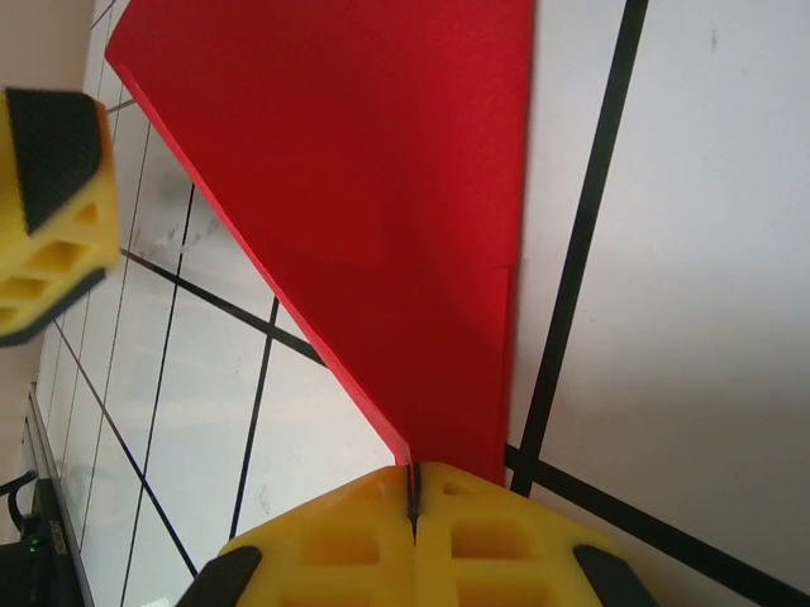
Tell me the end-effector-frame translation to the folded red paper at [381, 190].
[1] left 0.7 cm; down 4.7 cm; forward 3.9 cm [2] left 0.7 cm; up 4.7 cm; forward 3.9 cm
[2] left 0.7 cm; up 4.7 cm; forward 3.9 cm

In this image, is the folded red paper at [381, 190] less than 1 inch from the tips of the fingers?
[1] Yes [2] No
[2] No

